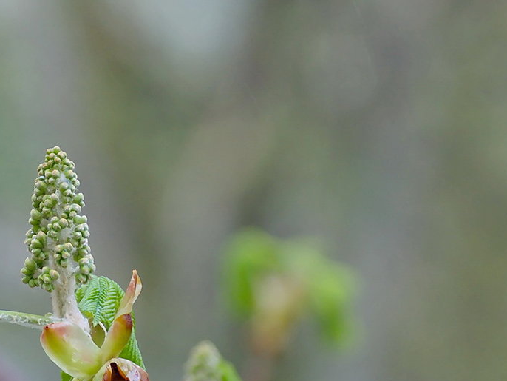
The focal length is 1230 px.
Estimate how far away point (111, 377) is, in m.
0.354
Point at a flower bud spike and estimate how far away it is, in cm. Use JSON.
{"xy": [57, 234], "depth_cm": 38.1}
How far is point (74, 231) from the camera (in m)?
0.380
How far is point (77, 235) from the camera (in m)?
0.379
